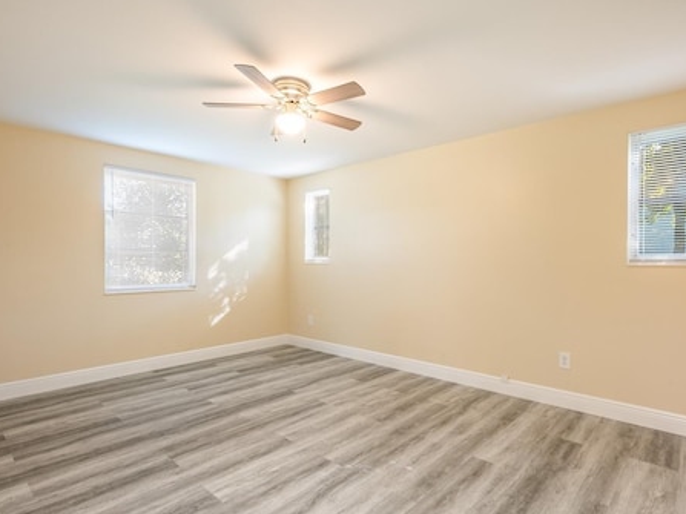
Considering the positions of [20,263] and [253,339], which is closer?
[20,263]

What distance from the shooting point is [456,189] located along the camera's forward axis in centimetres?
388

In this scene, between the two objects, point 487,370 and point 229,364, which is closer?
point 487,370

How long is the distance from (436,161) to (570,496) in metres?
3.11

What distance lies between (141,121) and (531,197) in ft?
11.5

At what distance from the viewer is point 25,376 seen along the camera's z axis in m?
3.62

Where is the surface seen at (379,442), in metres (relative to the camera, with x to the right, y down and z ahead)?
(0.26, 1.27, 2.57)

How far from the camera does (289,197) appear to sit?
5.75 m

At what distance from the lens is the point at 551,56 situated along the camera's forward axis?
7.30 ft

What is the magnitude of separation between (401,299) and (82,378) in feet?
11.2

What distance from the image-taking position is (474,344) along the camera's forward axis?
3.71 m

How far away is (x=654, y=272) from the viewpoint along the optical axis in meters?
2.69

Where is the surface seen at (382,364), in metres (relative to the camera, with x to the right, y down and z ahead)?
(0.50, 1.29, 4.52)

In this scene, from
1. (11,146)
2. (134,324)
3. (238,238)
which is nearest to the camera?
(11,146)

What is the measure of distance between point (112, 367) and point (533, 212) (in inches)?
176

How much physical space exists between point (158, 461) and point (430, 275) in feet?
9.56

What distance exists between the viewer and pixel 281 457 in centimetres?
239

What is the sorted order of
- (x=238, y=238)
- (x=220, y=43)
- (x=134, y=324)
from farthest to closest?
(x=238, y=238) > (x=134, y=324) > (x=220, y=43)

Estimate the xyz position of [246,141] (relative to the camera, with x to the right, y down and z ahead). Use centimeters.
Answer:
(-97, -117, 395)

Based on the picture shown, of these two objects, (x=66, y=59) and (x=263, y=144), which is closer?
(x=66, y=59)

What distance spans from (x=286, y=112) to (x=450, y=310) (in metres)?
2.53

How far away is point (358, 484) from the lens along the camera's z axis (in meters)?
2.09

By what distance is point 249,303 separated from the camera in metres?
5.34
